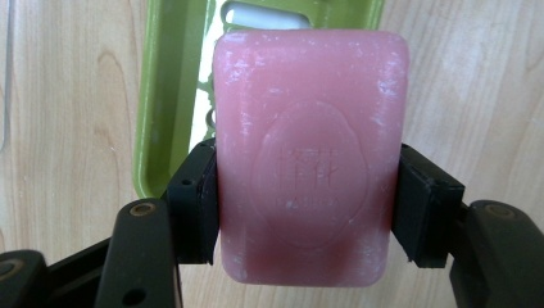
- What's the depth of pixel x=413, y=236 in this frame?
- ~6.9 centimetres.
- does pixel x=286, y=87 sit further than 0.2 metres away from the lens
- No.
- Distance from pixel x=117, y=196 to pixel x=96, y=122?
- ~4.5 centimetres.
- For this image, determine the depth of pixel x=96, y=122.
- ~15.7 centimetres.
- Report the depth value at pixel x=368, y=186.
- ~7.1 centimetres.
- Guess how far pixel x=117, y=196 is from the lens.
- ~16.5 centimetres.
